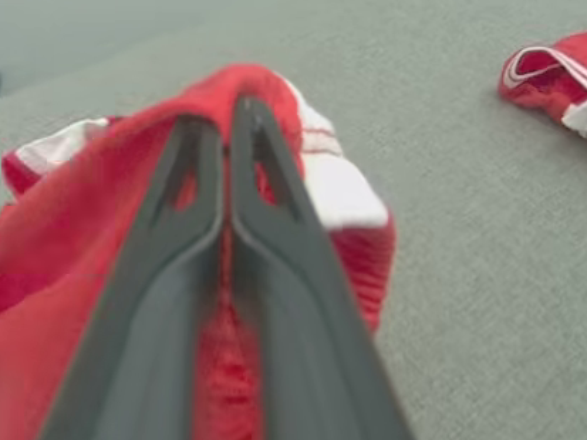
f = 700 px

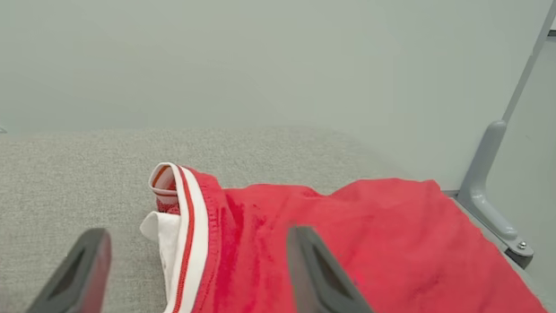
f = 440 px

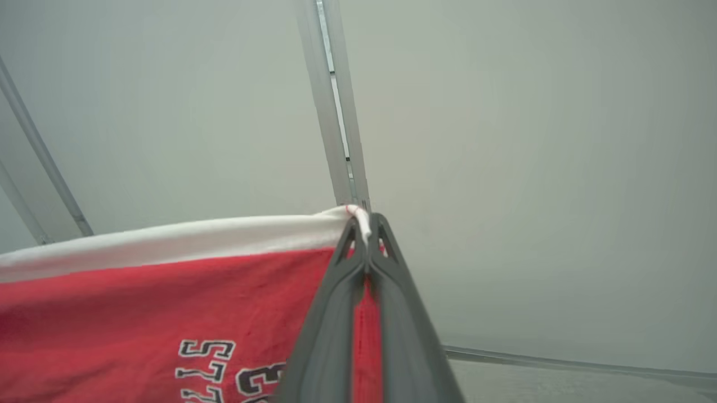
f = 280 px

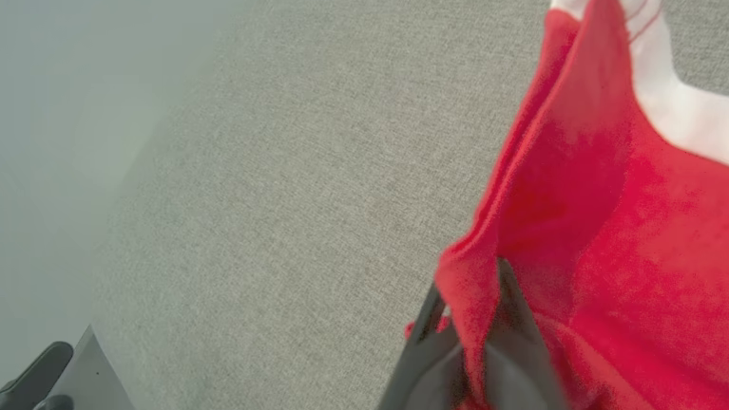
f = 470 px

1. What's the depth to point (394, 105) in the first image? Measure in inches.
17.5 inches
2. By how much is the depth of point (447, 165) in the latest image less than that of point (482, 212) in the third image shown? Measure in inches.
12.6 inches
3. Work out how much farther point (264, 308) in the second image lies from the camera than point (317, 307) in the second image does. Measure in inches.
4.9 inches
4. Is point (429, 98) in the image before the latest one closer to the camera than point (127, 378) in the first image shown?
no
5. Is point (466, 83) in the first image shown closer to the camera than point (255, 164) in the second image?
no
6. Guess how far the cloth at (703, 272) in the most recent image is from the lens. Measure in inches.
5.2 inches
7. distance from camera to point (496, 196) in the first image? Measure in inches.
15.7 inches
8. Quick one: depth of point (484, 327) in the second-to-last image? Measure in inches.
26.6 inches
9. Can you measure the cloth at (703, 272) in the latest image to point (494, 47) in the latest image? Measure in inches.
6.3 inches
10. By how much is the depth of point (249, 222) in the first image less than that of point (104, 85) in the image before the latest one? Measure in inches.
23.3 inches
